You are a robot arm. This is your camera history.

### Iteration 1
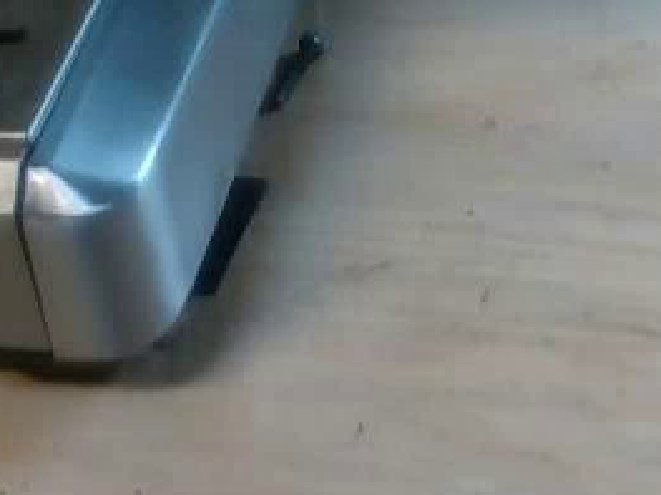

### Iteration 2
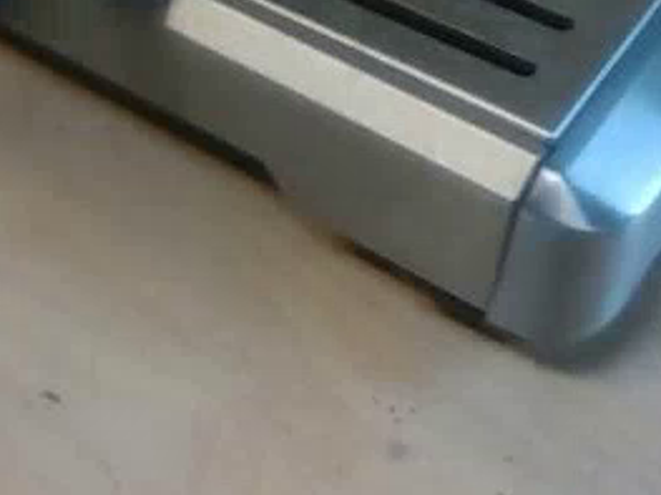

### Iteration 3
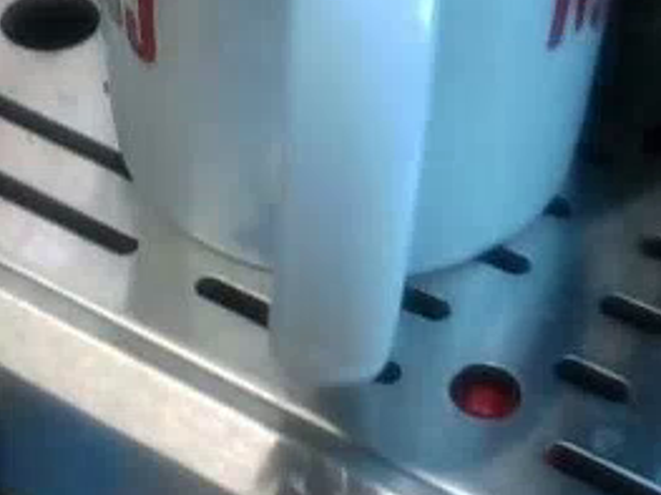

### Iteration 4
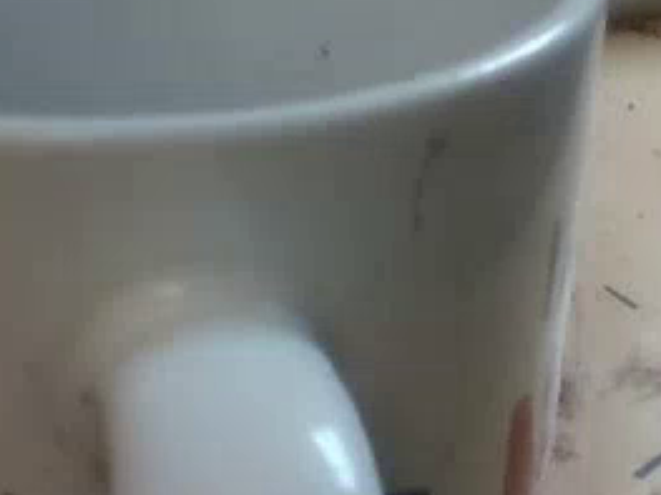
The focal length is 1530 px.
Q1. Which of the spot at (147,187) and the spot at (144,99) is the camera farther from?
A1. The spot at (144,99).

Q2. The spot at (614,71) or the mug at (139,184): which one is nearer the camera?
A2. The mug at (139,184).

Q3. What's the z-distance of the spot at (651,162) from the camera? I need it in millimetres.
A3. 292mm.

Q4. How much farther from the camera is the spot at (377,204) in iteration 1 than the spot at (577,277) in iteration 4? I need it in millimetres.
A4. 89mm.

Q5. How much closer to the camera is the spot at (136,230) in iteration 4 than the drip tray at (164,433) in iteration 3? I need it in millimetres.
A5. 114mm.

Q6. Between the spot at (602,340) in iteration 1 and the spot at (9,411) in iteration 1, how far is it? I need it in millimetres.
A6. 129mm.

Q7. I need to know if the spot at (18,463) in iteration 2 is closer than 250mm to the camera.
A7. No.

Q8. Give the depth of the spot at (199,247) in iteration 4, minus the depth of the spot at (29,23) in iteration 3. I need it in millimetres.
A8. -185mm.

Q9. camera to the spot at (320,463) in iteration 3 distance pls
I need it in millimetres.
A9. 218mm.

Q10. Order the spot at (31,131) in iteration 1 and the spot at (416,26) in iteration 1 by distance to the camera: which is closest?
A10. The spot at (31,131) in iteration 1.

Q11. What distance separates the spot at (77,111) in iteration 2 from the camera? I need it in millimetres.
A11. 424mm.

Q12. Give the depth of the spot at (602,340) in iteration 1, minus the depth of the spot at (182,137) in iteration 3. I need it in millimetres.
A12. 87mm.

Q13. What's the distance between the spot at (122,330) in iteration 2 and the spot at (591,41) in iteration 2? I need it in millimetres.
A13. 133mm.

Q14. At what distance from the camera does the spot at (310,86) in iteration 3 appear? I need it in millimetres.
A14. 166mm.

